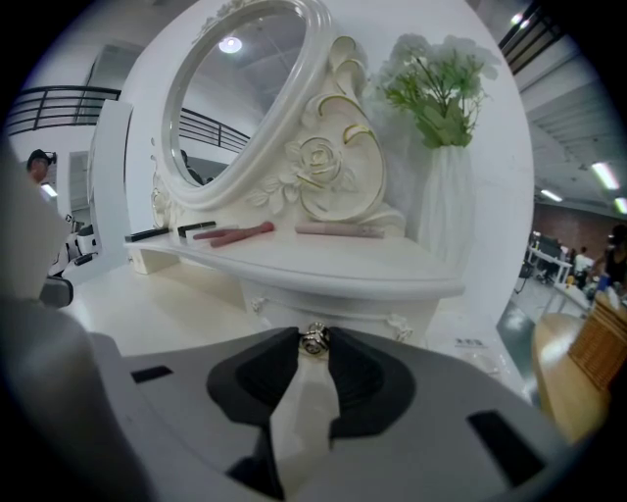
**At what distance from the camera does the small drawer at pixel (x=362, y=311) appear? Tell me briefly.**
Close to 107 mm.

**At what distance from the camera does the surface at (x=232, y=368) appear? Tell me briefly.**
Close to 47 mm.

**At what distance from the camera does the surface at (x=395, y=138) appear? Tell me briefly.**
Close to 149 mm.

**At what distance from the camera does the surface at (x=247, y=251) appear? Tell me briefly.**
Close to 133 mm.

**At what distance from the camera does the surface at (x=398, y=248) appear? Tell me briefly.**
Close to 145 mm.

